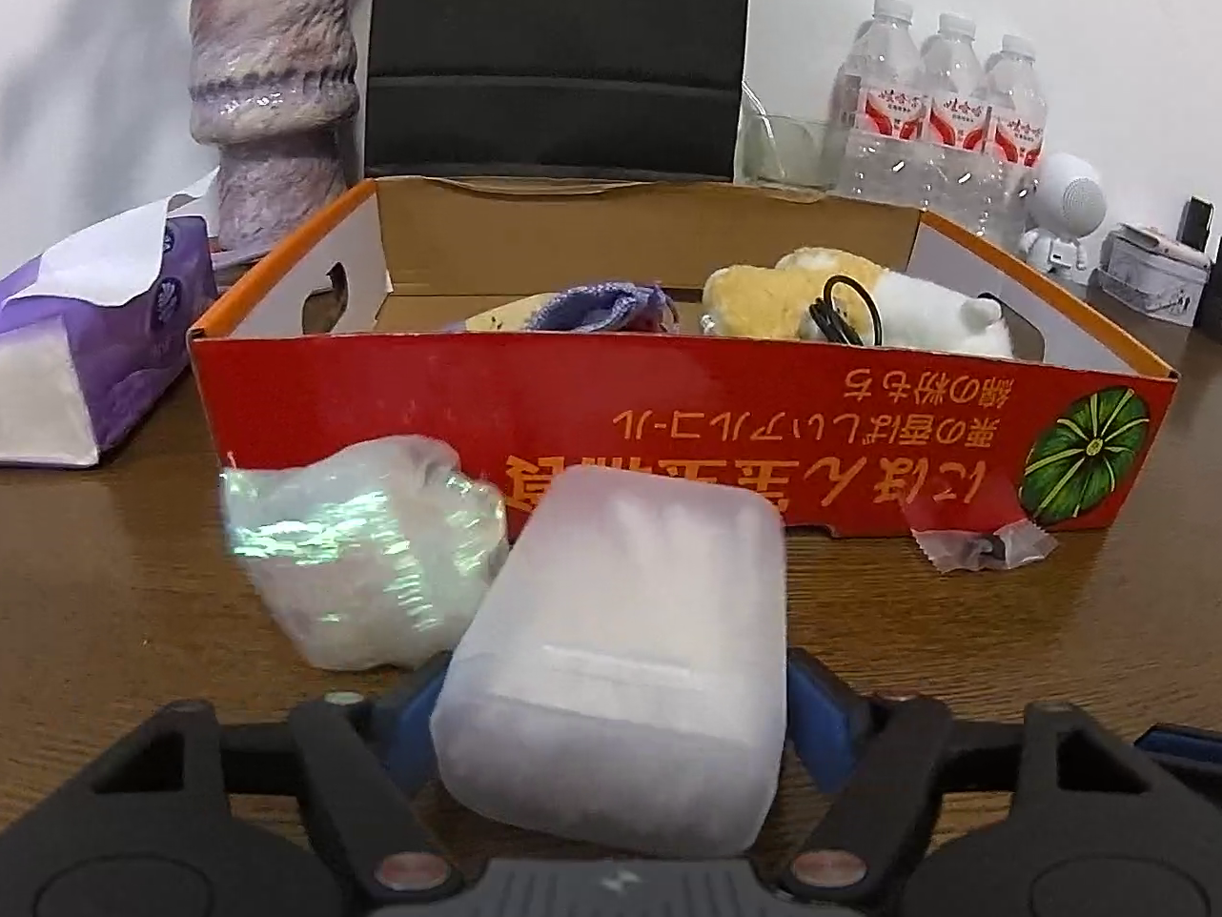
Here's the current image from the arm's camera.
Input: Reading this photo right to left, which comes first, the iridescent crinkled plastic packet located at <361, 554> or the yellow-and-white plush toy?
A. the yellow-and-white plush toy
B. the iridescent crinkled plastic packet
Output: A.
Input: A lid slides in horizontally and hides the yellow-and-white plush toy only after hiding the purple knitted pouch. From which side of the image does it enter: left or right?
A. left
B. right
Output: A.
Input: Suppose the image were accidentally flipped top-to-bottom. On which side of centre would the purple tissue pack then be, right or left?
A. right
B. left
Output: B.
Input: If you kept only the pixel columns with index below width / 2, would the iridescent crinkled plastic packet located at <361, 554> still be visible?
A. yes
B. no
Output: A.
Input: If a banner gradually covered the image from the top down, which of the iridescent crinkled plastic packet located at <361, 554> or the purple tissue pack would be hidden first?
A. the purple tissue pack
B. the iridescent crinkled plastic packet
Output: A.
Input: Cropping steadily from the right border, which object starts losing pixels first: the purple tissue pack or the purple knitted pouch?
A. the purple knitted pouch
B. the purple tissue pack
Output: A.
